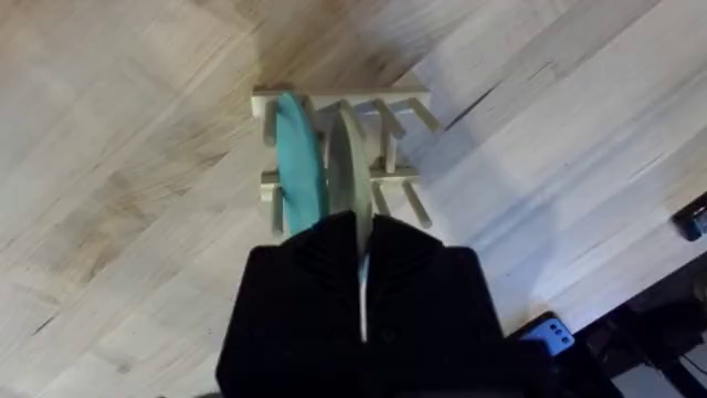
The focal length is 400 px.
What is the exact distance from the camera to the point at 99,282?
1.117ft

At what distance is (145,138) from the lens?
0.285 m

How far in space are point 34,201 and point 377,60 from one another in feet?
0.883

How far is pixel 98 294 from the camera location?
346 mm

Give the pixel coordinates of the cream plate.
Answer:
(345,166)

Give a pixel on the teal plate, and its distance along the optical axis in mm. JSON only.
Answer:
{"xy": [295, 166], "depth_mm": 241}

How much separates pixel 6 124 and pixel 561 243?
18.64 inches

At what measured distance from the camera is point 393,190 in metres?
0.344

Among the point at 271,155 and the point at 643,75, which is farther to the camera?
the point at 643,75

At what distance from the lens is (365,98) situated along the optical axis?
0.928 ft

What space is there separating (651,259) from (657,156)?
140 millimetres

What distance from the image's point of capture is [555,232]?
0.403 metres

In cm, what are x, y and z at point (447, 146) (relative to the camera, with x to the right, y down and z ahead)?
(7.3, -3.8, 33.1)

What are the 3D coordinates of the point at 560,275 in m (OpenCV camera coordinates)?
(0.220, 0.090, 0.438)

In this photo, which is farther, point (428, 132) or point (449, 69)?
point (428, 132)

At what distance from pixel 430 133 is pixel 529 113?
0.276ft

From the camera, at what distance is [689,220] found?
414 millimetres

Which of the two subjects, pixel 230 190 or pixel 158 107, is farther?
pixel 230 190

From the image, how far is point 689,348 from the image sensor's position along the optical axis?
207.9 centimetres
